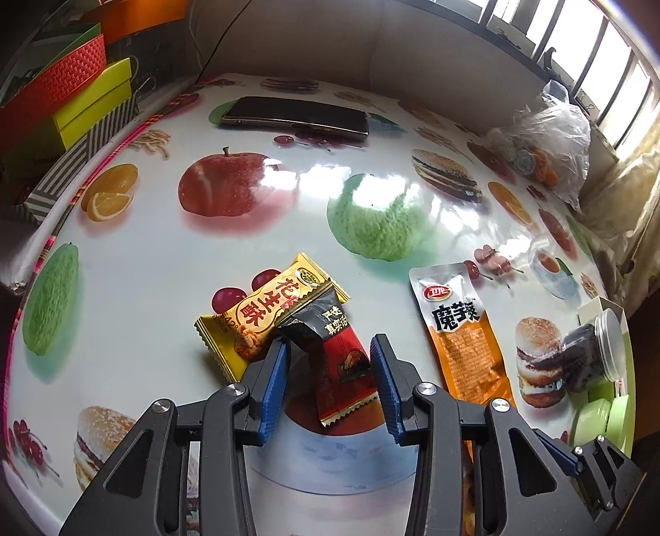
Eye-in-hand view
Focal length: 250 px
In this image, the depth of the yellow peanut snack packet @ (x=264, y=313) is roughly 11.3 centimeters.
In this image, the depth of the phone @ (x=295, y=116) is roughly 23.2 centimeters.
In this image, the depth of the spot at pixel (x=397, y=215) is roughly 19.0 centimeters.
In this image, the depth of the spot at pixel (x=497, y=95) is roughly 31.7 centimeters.
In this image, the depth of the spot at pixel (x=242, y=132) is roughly 21.5 centimeters.
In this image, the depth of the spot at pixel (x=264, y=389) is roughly 7.7 centimeters.
